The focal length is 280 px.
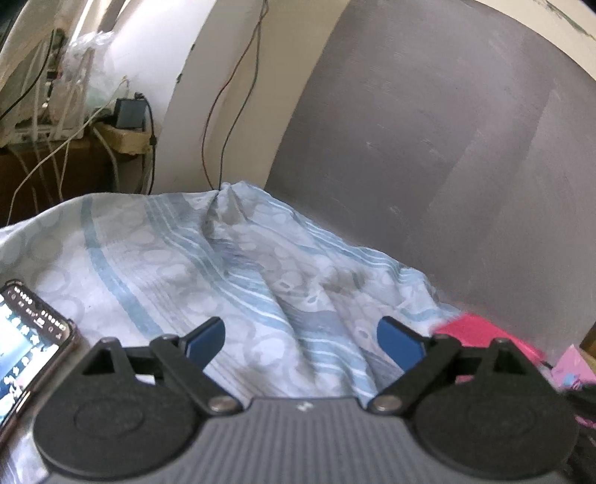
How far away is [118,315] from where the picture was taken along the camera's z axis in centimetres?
14.5

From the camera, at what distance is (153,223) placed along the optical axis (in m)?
0.24

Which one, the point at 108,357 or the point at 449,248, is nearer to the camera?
the point at 108,357

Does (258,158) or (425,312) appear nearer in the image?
(425,312)

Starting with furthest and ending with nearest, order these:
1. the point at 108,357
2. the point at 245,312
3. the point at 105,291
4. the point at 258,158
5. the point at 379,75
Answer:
1. the point at 258,158
2. the point at 379,75
3. the point at 245,312
4. the point at 105,291
5. the point at 108,357

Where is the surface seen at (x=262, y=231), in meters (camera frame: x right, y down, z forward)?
(-0.056, -0.030, 0.361)

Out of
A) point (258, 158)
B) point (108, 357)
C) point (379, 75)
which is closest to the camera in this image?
point (108, 357)

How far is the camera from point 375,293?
1.099 feet

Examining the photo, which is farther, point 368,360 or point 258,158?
point 258,158

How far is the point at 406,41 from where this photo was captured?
1.182ft

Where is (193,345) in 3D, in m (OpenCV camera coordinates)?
(-0.043, 0.035, 0.097)

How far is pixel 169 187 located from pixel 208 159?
107 millimetres

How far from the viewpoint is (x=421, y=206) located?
44.1cm

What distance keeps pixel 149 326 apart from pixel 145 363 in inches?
3.29

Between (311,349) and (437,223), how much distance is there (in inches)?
13.95

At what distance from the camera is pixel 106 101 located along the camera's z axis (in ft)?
1.07

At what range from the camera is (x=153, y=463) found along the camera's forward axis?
3.6 centimetres

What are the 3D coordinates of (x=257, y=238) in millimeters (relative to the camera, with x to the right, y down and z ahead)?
(-57, -19, 333)

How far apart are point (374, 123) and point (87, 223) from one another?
1.452 ft

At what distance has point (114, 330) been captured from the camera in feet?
0.45

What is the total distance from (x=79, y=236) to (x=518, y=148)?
0.61m

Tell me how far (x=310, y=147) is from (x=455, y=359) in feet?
1.52

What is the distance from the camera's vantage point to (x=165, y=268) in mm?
200
